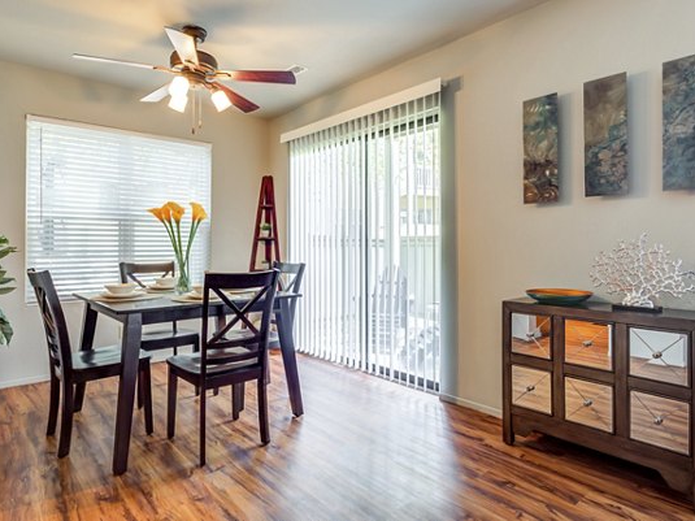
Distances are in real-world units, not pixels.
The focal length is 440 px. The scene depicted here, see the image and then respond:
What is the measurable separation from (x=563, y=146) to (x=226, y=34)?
225cm

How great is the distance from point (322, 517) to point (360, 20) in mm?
2756

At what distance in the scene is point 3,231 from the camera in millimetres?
3447

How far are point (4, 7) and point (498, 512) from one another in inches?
148

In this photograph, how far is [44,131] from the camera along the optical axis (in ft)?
11.9

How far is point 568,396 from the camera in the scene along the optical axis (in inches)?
87.3

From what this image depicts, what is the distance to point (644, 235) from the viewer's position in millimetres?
2218

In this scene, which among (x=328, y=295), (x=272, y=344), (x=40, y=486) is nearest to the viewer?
(x=40, y=486)

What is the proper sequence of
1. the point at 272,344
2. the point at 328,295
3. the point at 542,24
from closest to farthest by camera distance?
the point at 542,24 < the point at 272,344 < the point at 328,295

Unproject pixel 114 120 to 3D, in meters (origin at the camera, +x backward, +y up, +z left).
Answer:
(-3.96, 1.26, 2.08)

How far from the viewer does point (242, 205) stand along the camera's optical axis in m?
4.82

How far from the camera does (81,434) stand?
2.58 metres

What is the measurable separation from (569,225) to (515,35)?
4.05 feet

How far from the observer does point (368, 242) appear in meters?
3.77

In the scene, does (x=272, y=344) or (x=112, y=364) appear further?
(x=272, y=344)

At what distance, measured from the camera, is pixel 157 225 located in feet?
14.0

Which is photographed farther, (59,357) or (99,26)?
(99,26)

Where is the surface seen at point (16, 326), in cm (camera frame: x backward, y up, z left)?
(-352, -53, 264)

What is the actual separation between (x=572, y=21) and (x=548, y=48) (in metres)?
0.17

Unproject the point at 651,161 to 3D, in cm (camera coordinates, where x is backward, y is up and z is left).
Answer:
(-221, 49, -151)

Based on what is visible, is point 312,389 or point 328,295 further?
point 328,295

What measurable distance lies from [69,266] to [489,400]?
3518mm

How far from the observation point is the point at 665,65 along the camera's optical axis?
2.13 m
